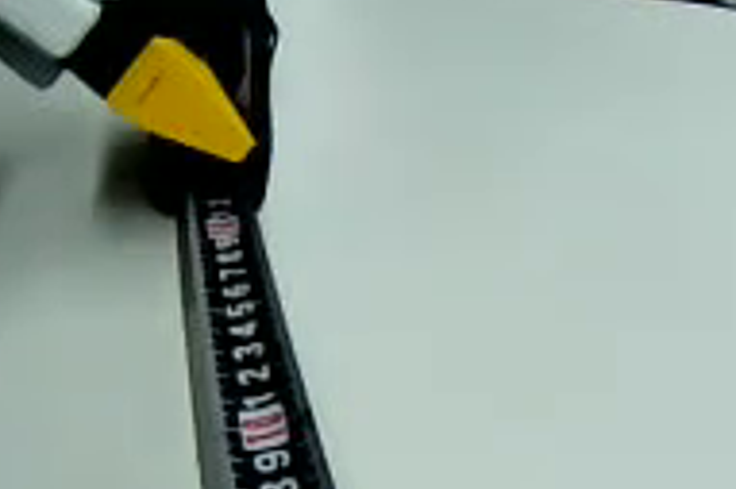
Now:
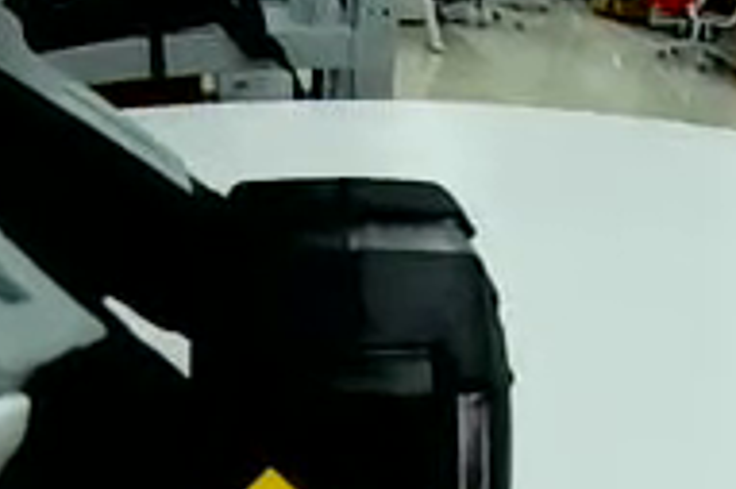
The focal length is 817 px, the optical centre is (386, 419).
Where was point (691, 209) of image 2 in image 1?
[468, 27]
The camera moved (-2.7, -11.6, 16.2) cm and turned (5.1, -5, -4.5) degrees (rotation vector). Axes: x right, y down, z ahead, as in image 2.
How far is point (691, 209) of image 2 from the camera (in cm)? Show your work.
Same point in image 1: (468, 27)
Lens distortion: too large to triangulate
Depth ≈ 37.0 cm
